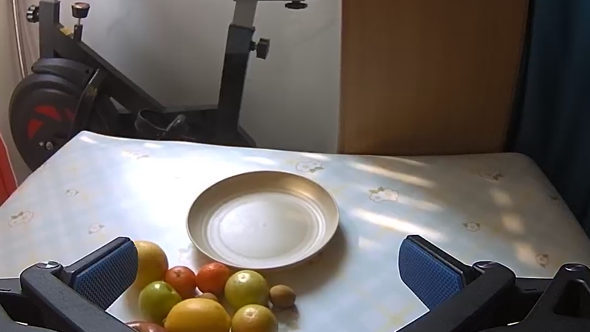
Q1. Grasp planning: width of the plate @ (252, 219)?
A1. 19.5 centimeters.

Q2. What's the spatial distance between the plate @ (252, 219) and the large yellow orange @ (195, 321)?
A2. 20.8 centimeters.

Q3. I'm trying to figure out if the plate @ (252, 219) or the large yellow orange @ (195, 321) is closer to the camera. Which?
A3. The large yellow orange.

